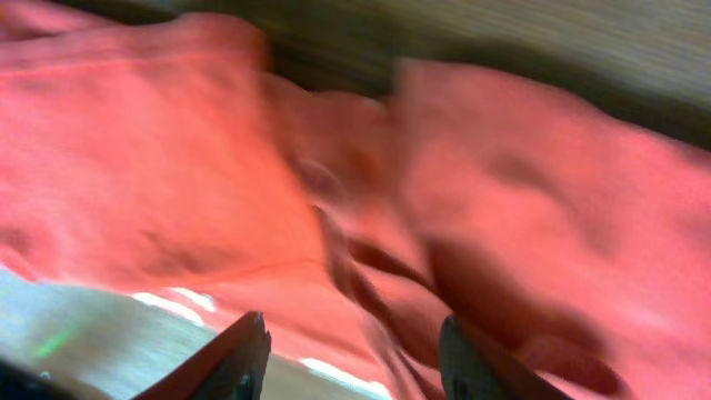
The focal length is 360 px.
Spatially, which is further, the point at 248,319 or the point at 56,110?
the point at 56,110

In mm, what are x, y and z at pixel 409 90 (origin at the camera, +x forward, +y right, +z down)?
(140, 22, -42)

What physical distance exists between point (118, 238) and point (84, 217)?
25 mm

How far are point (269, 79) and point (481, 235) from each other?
10.1cm

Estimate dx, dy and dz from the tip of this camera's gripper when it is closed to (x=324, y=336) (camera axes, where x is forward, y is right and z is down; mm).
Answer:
(104, -15, 41)

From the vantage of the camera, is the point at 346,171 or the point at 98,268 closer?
the point at 346,171

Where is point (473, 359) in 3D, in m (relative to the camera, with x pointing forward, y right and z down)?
(0.072, 0.024, 0.032)

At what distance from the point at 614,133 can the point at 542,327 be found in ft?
0.269

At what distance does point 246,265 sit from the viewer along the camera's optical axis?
0.573 ft

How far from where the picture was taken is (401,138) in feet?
0.468

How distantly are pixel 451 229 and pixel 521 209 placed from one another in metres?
0.027

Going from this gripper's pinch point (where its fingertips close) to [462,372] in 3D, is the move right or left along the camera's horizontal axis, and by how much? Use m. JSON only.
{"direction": "right", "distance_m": 0.024}

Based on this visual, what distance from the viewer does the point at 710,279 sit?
126mm

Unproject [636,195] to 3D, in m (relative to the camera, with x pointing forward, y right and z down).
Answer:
(0.127, 0.101, -0.001)

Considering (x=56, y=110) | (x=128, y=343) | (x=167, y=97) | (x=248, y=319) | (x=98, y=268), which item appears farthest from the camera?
(x=128, y=343)

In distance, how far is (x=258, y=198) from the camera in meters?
0.157

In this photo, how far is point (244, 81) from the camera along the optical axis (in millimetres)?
130

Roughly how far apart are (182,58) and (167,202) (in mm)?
71

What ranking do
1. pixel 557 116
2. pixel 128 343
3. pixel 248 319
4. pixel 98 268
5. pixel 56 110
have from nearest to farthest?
1. pixel 248 319
2. pixel 557 116
3. pixel 56 110
4. pixel 98 268
5. pixel 128 343

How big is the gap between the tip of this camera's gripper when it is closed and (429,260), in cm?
6.6

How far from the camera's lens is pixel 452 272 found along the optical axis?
152 millimetres

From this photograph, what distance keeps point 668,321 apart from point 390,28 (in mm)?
155

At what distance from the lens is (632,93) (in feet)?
0.437

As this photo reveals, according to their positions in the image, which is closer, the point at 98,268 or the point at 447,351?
the point at 447,351

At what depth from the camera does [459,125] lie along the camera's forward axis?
5.31 inches

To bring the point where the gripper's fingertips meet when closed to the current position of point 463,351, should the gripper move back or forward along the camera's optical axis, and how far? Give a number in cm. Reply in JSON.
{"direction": "back", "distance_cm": 1.7}

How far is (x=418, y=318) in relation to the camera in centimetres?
16.1
